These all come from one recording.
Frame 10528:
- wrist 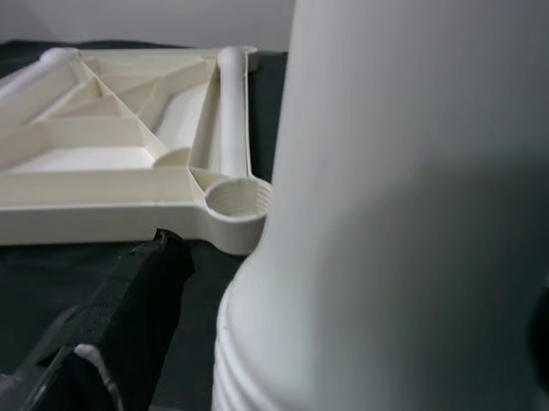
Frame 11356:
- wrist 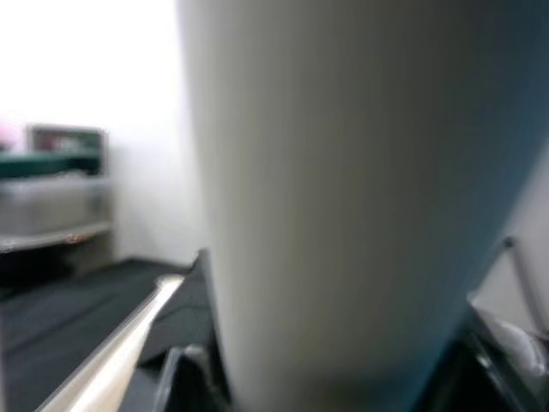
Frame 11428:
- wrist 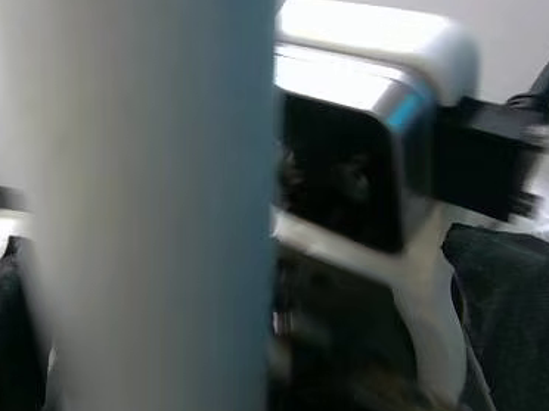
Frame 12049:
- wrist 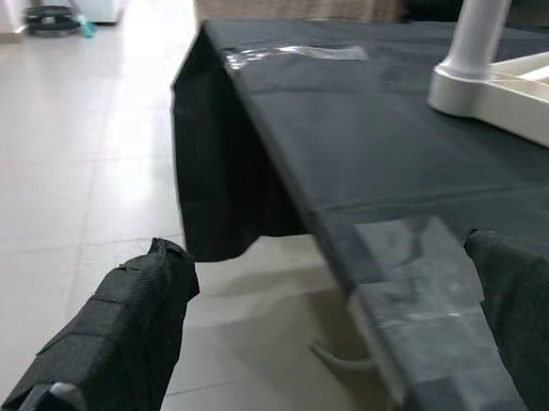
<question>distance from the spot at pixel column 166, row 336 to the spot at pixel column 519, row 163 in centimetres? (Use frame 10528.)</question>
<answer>Approx. 10.3 centimeters.</answer>
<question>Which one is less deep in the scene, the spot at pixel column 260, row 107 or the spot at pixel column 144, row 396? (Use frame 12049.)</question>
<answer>The spot at pixel column 144, row 396.</answer>
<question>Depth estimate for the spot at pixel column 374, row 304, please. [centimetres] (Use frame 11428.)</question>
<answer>Approx. 13.9 centimeters.</answer>
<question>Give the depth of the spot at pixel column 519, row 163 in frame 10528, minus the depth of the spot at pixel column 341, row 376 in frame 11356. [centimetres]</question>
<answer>2.8 centimeters.</answer>
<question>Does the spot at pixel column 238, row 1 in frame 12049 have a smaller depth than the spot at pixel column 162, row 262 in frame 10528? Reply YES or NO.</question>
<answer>NO.</answer>
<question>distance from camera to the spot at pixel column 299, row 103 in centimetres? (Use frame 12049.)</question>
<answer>Approx. 42.3 centimeters.</answer>
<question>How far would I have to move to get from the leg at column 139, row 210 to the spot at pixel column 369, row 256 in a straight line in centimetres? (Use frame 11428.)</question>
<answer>Approx. 7.2 centimeters.</answer>
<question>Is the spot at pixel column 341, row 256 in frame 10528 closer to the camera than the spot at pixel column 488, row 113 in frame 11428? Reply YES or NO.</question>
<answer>YES.</answer>
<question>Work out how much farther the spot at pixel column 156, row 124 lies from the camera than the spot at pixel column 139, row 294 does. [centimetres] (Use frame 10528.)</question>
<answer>Approx. 35.7 centimeters.</answer>
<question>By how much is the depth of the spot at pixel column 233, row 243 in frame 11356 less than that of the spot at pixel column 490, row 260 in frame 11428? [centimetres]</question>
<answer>3.3 centimeters.</answer>
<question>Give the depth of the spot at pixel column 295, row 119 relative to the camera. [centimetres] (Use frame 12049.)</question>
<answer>Approx. 39.1 centimeters.</answer>
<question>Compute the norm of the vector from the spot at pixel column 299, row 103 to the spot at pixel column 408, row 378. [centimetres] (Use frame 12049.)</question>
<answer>Approx. 30.2 centimeters.</answer>
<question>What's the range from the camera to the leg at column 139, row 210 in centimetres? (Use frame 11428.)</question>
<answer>Approx. 7.0 centimeters.</answer>
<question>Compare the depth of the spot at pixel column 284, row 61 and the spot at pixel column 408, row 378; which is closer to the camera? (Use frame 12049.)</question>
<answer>The spot at pixel column 408, row 378.</answer>
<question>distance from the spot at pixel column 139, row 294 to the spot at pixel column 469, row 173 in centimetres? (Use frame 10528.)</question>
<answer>Approx. 9.2 centimeters.</answer>
